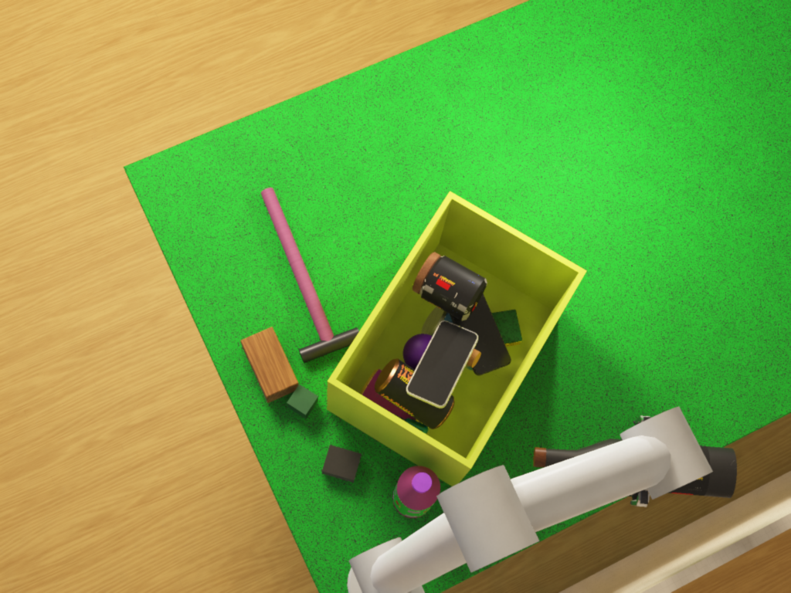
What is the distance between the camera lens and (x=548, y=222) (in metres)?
2.09

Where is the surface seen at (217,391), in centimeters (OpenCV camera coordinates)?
(-45.8, 24.5, 287.9)

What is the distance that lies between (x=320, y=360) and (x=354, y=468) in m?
0.21

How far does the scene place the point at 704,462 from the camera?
144.2 cm

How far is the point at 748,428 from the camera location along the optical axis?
78.50 inches

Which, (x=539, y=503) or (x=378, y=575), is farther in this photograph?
(x=378, y=575)

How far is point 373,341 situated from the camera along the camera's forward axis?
1.95 meters

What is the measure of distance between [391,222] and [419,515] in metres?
0.54

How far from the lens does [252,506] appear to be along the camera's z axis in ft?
9.18

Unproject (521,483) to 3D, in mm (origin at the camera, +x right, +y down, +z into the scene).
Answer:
(145, 217, 1297)

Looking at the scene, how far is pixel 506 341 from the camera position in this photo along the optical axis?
1.98 m

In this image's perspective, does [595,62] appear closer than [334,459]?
No

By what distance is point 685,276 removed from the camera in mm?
2073

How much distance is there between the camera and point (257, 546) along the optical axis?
2.77 metres

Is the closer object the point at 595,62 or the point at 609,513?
the point at 595,62

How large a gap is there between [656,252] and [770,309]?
23.2cm

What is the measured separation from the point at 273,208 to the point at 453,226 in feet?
1.10

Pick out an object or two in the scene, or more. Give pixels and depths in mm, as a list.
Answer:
- can (398, 394): 1812 mm
- jar (449, 286): 1810 mm
